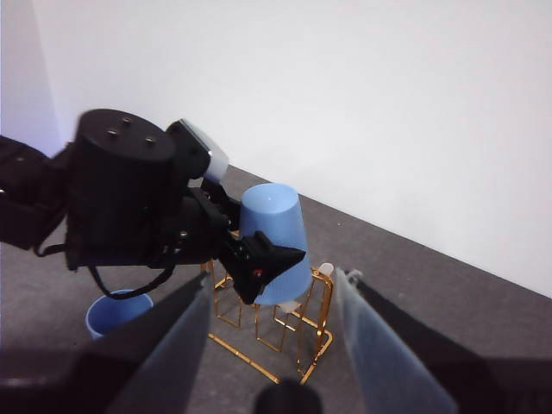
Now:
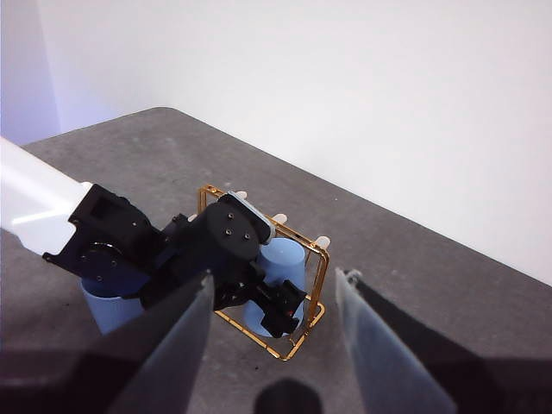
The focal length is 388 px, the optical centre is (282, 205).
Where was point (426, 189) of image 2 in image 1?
[427, 210]
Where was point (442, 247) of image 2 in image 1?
[448, 267]
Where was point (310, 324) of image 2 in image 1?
[318, 353]
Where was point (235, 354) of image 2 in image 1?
[244, 387]
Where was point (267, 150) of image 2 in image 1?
[268, 178]
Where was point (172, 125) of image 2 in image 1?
hidden
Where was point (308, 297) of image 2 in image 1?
[315, 325]
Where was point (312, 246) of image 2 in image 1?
[316, 273]
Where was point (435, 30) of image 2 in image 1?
[424, 57]
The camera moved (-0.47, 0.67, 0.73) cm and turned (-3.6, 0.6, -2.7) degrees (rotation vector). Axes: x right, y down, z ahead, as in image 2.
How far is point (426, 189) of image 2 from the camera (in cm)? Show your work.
Match in image 1: (427, 210)
Lens distortion: small
Without the rotation = (427, 210) rotated by (3.6, -0.6, 2.7) degrees = (423, 192)
Shift in x = 423 - 426 = -3 px, too small to triangulate
Estimated depth ≈ 83.8 cm
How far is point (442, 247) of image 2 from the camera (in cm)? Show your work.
Match in image 1: (448, 267)
Lens distortion: small
Without the rotation = (448, 267) rotated by (3.6, -0.6, 2.7) degrees = (439, 250)
Shift in x = 439 - 442 = -3 px, too small to triangulate
Estimated depth ≈ 82.9 cm
